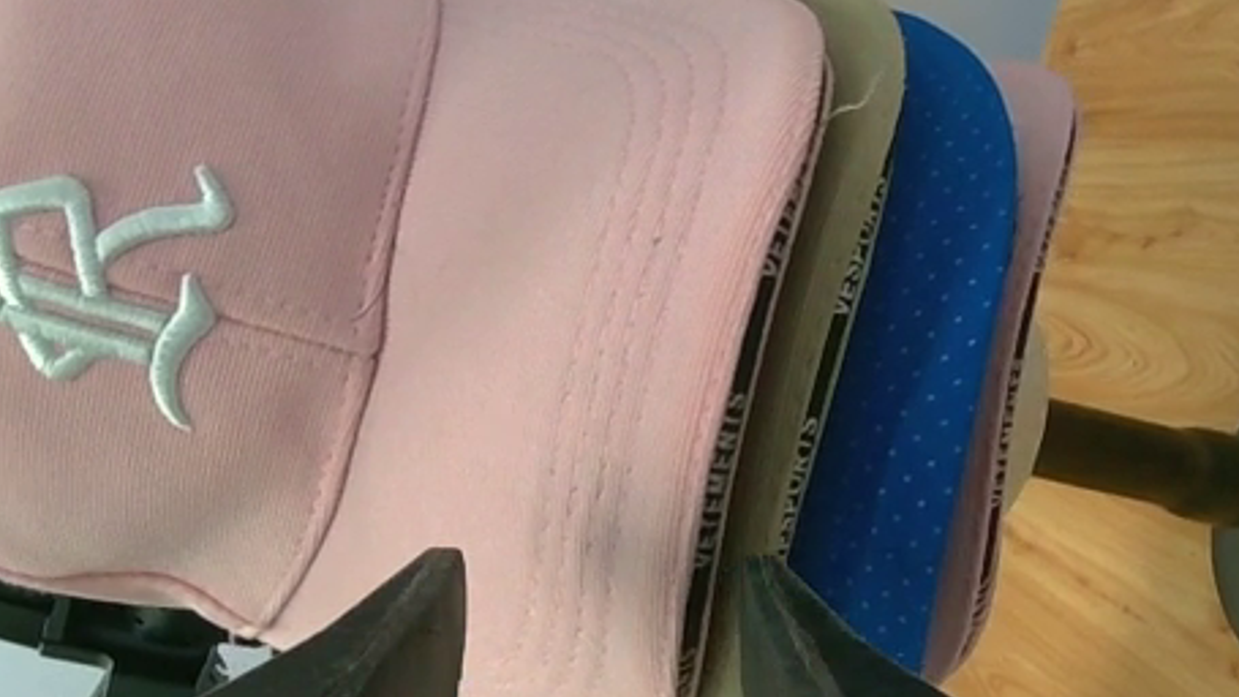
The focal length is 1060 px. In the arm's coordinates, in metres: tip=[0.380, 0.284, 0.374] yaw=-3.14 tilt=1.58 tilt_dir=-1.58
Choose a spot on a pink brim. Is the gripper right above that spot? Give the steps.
Pink brim: at (600, 447)
Where the gripper would land: (663, 593)
Offset right in the picture ≈ 0.006 m (measured parallel to the ground, though from here the point appears left of the landing spot)
Offset up in the picture ≈ 0.019 m
Picture right, in the arm's axes = (cos(yaw), sin(yaw)) = (cos(-3.14), sin(-3.14)) = (-1.000, -0.002)
Picture up, in the arm's axes = (-sin(yaw), cos(yaw)) = (0.002, -1.000)
Move = offset right × picture right + offset up × picture up = 0.006 × (-1.000, -0.002) + 0.019 × (0.002, -1.000) = (-0.006, -0.019) m
Target = tip + move = (0.380, 0.284) + (-0.006, -0.019) = (0.374, 0.265) m
Distance to move = √((-0.006)² + (-0.019)²) = 0.01992 m
Lined up (within 0.02 m)? 0.01992 < 0.02, so yes
